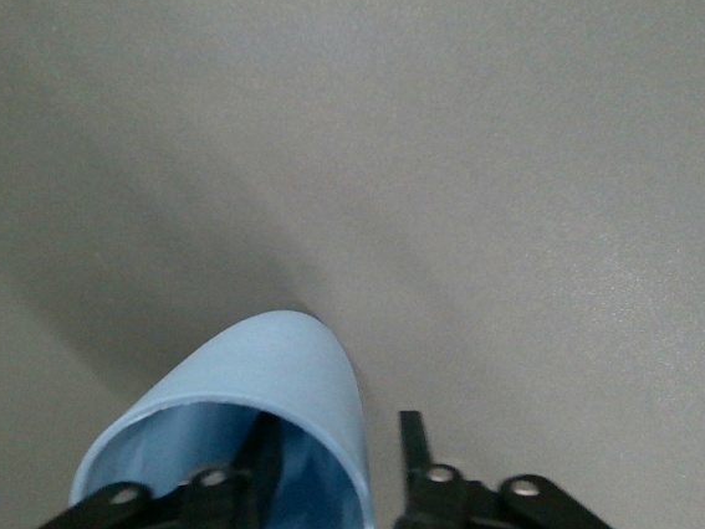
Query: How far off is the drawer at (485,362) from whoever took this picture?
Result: Not found.
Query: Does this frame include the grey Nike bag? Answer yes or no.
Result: No.
Query: From this vantage point, how far off is the pale-blue cup at (280,383)?
Result: 135 mm.
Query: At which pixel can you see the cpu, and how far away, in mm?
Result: Not in view.
